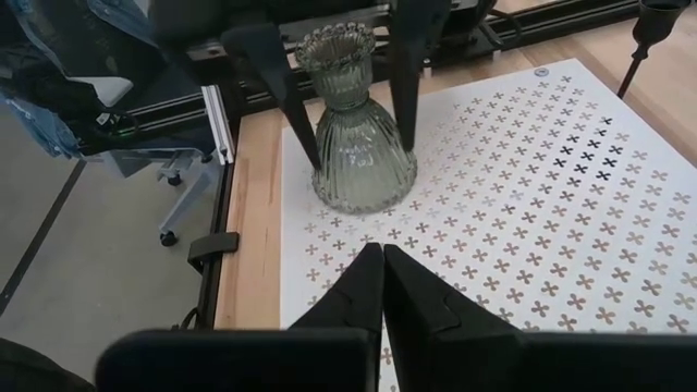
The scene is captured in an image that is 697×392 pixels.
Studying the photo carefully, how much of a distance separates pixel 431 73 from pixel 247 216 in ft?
1.170

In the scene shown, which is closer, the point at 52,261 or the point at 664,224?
the point at 664,224

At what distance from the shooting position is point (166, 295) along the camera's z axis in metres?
1.478

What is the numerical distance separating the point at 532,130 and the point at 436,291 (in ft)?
0.653

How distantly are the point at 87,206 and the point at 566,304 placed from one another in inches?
93.89

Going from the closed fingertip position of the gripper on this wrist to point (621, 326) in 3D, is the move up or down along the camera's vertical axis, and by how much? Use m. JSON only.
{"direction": "down", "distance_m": 0.036}

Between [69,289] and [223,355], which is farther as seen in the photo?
[69,289]

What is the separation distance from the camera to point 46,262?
5.761 ft

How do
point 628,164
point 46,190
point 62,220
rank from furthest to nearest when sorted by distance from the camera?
point 46,190
point 62,220
point 628,164

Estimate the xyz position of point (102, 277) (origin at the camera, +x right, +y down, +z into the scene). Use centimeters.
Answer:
(-113.1, 36.3, 161.3)

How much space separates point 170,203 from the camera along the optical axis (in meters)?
1.829

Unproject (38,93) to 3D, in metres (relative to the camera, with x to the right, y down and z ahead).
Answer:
(-0.461, -0.156, 0.521)

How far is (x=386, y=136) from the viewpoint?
19.8 centimetres

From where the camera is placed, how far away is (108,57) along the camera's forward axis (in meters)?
1.326

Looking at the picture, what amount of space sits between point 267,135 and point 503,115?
0.384 metres

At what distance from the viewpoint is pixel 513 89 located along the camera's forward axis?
0.257 m

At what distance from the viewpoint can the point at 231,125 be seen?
570 mm

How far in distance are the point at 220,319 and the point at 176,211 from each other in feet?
4.738

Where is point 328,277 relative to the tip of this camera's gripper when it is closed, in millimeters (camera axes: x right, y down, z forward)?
(-22, 24, 84)

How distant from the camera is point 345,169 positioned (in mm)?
205

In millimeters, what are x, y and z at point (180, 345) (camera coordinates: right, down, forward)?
(-17, 15, 35)

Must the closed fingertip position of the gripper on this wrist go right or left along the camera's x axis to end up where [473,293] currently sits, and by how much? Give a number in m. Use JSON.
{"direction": "right", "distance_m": 0.050}

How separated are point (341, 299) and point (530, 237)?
0.488ft

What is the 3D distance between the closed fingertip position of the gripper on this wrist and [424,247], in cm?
8.9

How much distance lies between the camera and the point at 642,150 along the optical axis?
0.660ft

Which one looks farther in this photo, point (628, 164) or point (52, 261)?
point (52, 261)

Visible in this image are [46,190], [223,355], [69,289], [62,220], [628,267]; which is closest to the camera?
[223,355]
